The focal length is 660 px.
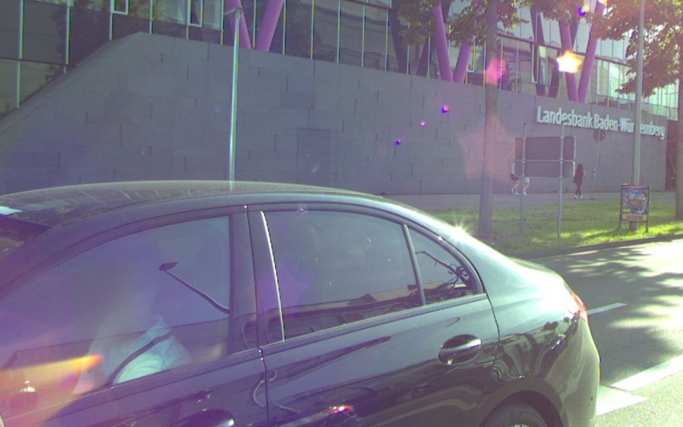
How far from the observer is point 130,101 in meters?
19.6

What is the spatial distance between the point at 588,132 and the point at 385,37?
14.7 m

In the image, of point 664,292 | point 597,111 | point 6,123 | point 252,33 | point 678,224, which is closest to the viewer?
point 664,292

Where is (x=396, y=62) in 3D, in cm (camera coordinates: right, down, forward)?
(247, -654, 2910)

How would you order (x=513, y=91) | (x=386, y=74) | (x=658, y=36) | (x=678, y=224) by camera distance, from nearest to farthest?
(x=678, y=224) < (x=658, y=36) < (x=386, y=74) < (x=513, y=91)

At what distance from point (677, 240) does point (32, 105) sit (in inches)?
676

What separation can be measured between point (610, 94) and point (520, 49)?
30.7 ft

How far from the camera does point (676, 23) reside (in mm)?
20299

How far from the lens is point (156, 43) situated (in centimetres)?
2001

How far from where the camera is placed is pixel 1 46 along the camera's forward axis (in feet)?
63.5

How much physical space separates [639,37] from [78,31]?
57.6 ft

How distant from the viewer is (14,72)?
2391 centimetres

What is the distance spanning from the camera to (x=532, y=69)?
35.2m

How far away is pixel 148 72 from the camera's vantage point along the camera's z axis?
1987cm

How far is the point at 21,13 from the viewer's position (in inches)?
771

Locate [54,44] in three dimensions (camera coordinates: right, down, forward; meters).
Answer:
(-9.00, -5.11, 20.29)

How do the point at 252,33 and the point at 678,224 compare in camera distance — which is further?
the point at 252,33

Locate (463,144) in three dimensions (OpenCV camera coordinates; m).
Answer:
(5.58, -3.02, 29.78)

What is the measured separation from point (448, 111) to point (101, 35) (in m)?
14.9

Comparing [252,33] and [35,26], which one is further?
[252,33]

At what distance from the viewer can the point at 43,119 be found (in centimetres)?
1806

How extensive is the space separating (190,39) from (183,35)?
7.85 ft

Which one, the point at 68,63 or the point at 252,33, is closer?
the point at 68,63
